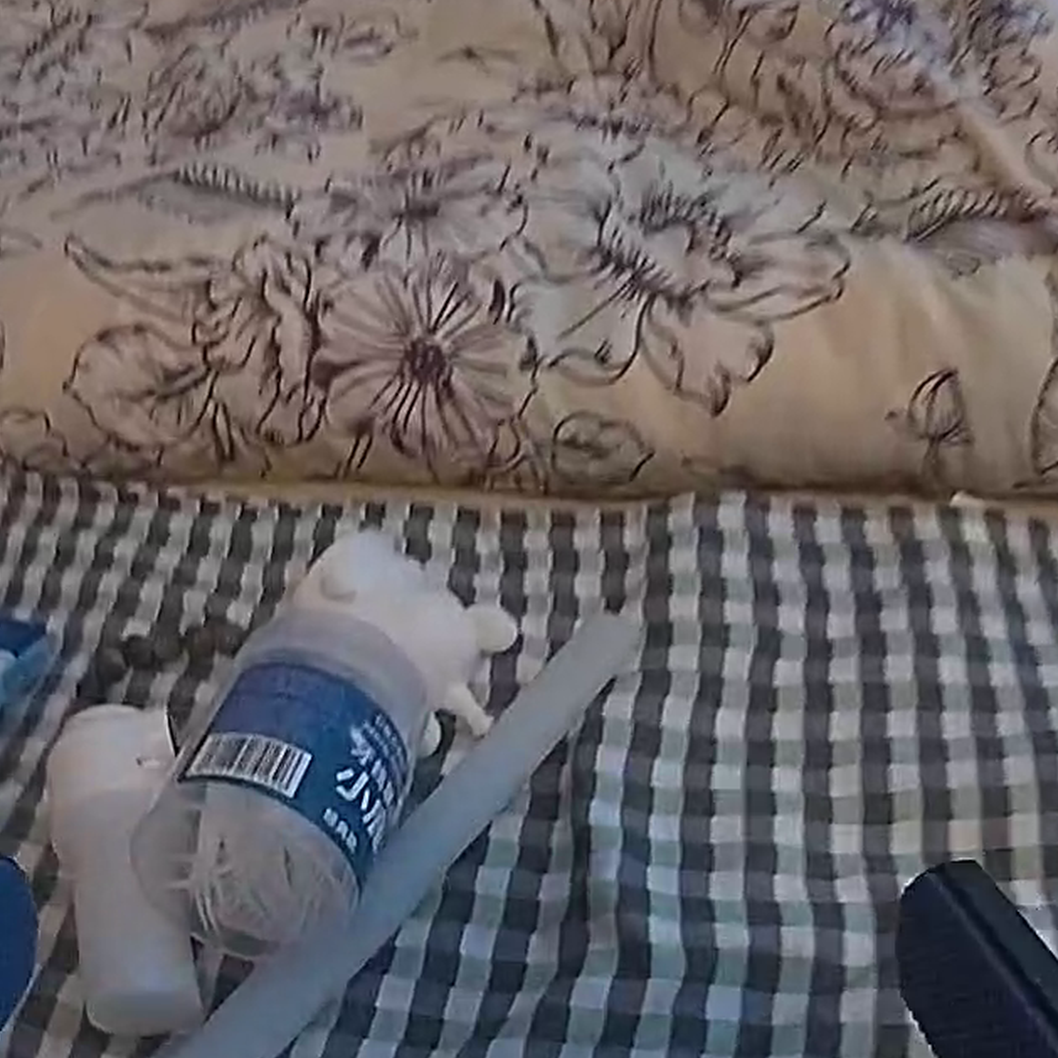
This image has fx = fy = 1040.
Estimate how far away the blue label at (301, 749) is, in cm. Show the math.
Real size ≈ 5.4 cm
Edge pixels: (221, 704), (398, 805)
Size in pixels = √((398 - 221)² + (805 - 704)²) = 204 px
Distance from the camera = focal length × real size / size in pixels = 1040 × 5.4 / 204 = 27.5 cm
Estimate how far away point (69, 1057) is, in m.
0.258
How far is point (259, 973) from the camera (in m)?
0.268
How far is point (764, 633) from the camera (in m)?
0.342
